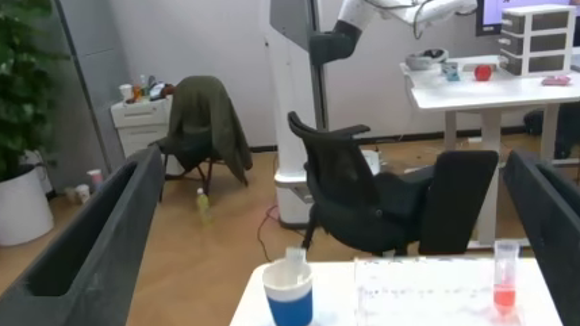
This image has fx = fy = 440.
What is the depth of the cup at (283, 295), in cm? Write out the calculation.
Actual size ≈ 6.3 cm
Edges: (267, 295), (311, 295)
Size in pixels = 311 - 267 = 44 px
Depth = focal length * actual size / size in pixels = 440 * 6.3 / 44 = 63.0 cm
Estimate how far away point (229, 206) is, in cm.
279.2
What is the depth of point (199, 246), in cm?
235.7
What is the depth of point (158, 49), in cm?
353.3
